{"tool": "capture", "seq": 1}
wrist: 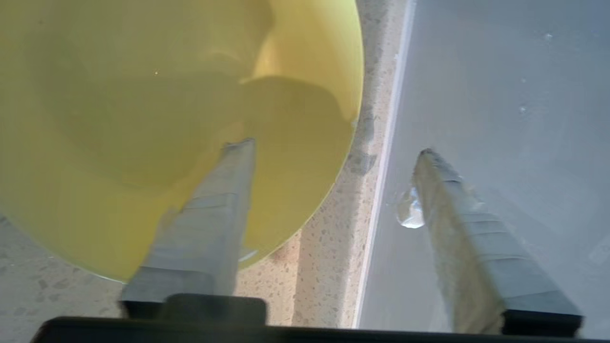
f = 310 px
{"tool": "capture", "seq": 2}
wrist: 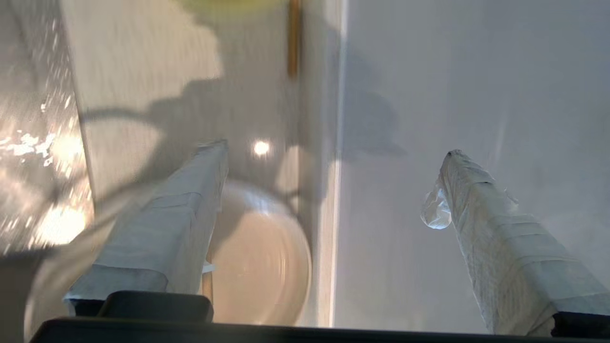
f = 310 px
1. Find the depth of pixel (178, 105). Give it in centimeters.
Somewhere near 23.2 centimeters.
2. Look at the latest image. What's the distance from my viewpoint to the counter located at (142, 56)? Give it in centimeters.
Looks like 21.4 centimeters.
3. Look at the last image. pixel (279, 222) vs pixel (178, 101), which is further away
Pixel (279, 222) sits farther back.
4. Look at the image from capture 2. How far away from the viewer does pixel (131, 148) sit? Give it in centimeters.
Roughly 22.5 centimeters from the viewpoint.
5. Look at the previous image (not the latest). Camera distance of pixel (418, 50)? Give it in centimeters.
Looks like 17.6 centimeters.
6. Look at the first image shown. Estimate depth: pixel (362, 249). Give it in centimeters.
Approximately 21.1 centimeters.
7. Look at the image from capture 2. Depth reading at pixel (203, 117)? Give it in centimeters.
Its depth is about 24.3 centimeters.
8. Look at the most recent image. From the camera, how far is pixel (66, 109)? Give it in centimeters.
Somewhere near 20.9 centimeters.
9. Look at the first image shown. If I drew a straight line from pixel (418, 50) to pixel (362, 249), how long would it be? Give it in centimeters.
I'd say 13.1 centimeters.
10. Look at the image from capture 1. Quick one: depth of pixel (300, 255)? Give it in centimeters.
Depth: 22.0 centimeters.
